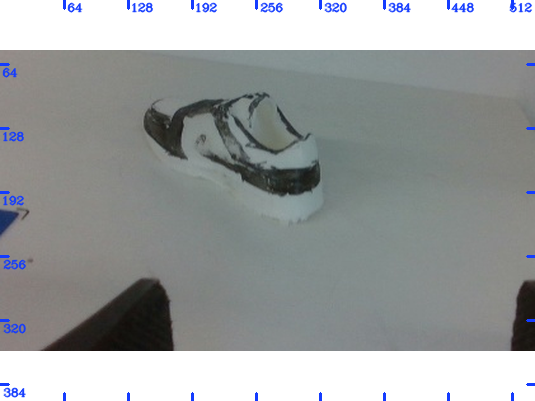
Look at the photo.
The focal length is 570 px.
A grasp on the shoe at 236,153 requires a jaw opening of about 7.8 centimetres.
